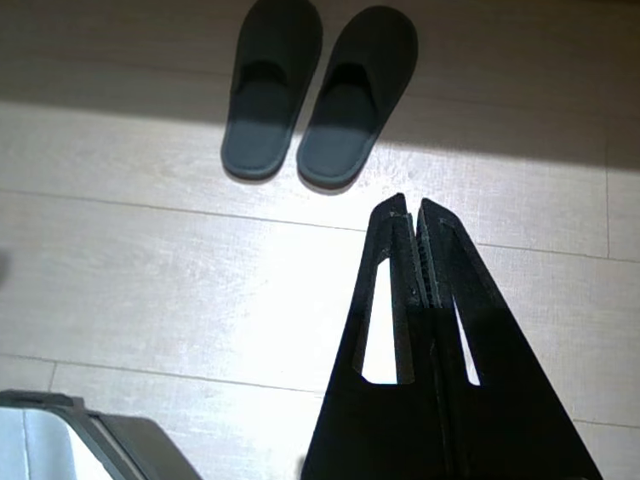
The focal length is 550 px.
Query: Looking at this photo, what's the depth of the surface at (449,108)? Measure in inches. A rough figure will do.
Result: 28
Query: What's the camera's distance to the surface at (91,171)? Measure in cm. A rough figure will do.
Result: 72
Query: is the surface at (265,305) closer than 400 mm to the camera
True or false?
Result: false
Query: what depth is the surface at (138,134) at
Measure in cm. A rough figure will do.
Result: 73
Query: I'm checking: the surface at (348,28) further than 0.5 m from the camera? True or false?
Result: true
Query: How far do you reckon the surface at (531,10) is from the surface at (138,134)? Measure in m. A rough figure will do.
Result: 0.56
